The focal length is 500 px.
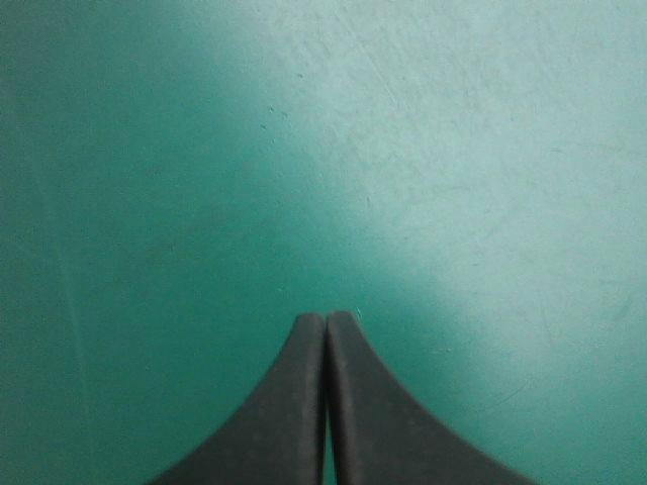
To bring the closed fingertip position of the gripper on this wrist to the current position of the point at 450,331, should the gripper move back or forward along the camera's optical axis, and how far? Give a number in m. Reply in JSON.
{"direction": "forward", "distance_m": 0.161}

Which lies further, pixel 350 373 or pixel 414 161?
pixel 414 161

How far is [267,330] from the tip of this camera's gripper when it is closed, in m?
0.184

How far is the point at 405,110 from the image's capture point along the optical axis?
0.300 meters

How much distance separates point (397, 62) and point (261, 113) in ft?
0.294

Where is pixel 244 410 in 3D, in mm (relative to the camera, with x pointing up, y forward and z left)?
(-30, 78, 12)

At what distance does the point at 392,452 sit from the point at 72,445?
1.021 feet

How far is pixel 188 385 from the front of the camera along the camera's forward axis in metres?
0.301

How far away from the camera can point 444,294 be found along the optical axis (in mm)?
284

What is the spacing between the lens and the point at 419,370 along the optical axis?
11.09 inches

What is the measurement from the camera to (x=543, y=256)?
0.912 feet

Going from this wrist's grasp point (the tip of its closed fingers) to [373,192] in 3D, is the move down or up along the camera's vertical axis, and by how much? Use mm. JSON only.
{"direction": "up", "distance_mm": 46}

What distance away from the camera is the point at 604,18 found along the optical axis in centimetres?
28.8

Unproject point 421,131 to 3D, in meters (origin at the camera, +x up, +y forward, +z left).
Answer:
(0.051, 0.297, -0.060)

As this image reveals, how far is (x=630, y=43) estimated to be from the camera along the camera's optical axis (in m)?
0.284

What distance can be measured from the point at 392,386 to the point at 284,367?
20mm

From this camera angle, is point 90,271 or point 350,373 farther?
point 90,271

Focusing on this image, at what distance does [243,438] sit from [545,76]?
28.3 cm

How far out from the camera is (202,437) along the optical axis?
29.6cm

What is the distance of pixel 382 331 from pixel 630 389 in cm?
13.1

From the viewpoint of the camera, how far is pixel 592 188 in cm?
27.8

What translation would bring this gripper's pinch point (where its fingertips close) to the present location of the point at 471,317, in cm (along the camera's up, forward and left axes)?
(-2.5, 16.0, -8.3)

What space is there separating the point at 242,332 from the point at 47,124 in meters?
0.192

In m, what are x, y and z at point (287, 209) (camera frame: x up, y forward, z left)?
(0.005, 0.304, 0.019)

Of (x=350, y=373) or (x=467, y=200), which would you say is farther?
(x=467, y=200)
